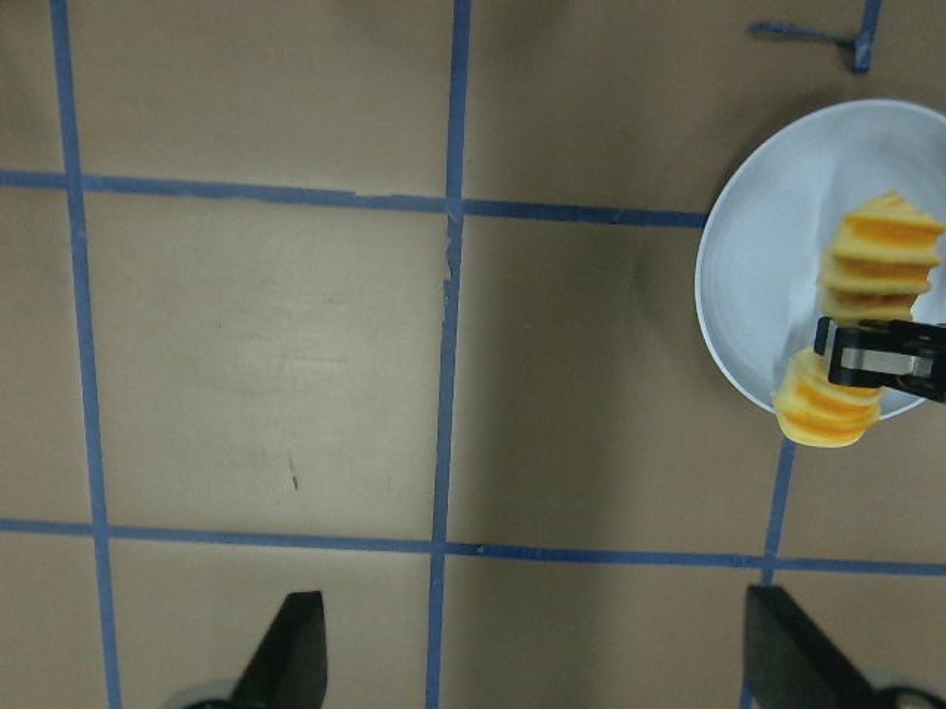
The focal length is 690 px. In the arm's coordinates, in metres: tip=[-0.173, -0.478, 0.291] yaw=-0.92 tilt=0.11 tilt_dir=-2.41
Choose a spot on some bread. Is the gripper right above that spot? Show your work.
Bread: pixel (871, 310)
Going straight down, the gripper lands at: (494, 344)
Error right in the image ~ 0.208 m
Error up in the image ~ 0.029 m
Image right, in the arm's axes = (cos(yaw), sin(yaw)) = (cos(-0.92), sin(-0.92)) = (0.606, -0.796)
Image up, in the arm's axes = (-sin(yaw), cos(yaw)) = (0.796, 0.606)
Move = error right * image right + error up * image up = 0.208 * (0.606, -0.796) + 0.029 * (0.796, 0.606) = (0.149, -0.148) m
New position = tip + move = (-0.173, -0.478) + (0.149, -0.148) = (-0.024, -0.626) m
Distance to move = sqrt(0.149**2 + (-0.148)**2) = 0.210 m
Lined up (within 0.02 m)? 0.210 >= 0.02, so no
